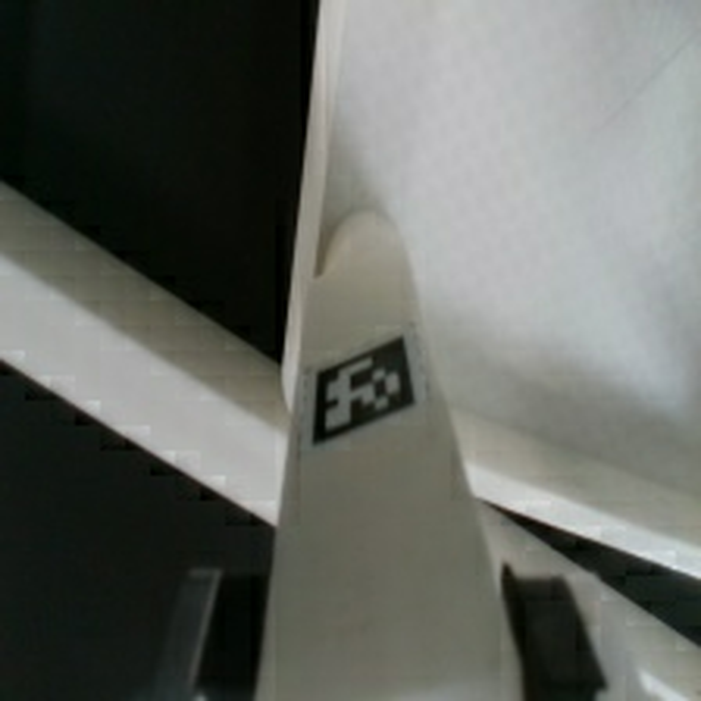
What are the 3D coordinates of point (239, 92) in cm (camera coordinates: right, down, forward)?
(-4.1, -5.0, 17.4)

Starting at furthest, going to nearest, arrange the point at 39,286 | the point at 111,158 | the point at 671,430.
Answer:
1. the point at 671,430
2. the point at 111,158
3. the point at 39,286

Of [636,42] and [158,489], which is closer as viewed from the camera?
[636,42]

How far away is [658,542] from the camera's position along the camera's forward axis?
20.0cm

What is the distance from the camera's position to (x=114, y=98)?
174mm

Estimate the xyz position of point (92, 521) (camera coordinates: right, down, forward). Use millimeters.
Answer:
(-111, 42, 209)

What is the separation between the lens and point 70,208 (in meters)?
0.182

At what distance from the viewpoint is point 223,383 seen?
0.562 feet

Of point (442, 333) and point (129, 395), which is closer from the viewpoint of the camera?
point (129, 395)

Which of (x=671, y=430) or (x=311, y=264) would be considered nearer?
(x=311, y=264)

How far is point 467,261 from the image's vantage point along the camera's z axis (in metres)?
0.187

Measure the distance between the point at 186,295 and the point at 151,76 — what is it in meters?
0.045

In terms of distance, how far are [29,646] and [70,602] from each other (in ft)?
0.083

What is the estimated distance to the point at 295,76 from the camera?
17.4 cm

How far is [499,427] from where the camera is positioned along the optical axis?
7.88 inches

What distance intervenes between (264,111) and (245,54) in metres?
0.012

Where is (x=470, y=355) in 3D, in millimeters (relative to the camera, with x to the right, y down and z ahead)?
(45, 2, 194)

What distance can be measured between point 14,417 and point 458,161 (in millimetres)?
184

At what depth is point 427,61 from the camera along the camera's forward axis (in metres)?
0.172

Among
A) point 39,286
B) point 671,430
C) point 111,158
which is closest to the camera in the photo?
point 39,286

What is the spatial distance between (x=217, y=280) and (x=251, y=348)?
2.0cm

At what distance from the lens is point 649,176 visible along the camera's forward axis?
0.180 metres
